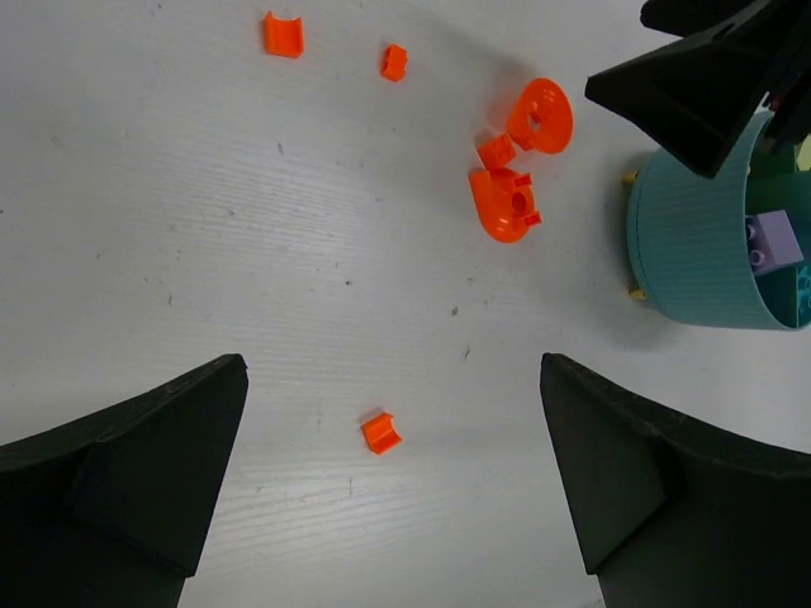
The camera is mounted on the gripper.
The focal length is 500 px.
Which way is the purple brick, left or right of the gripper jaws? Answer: right
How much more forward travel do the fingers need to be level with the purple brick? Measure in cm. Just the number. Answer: 12.4
